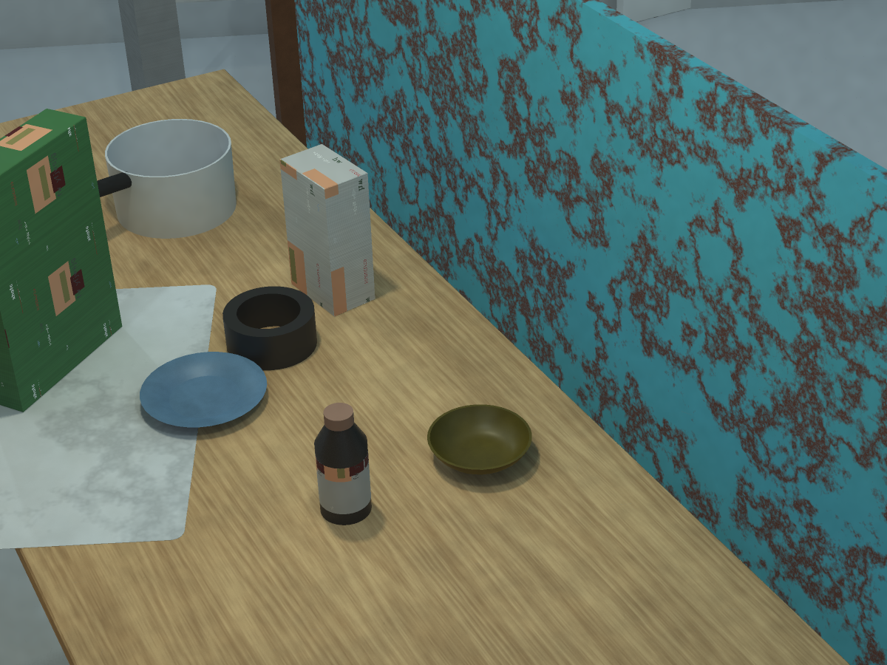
- Grasp planning: width of the bottle?
- around 0.05 meters
- From this photo, how wide is the roll of tape?
- around 0.11 meters
- which of the bottle and the roll of tape does the camera see from farther away
- the roll of tape
- How far does the camera sit from the bowl at (479, 438)?
- around 1.68 meters
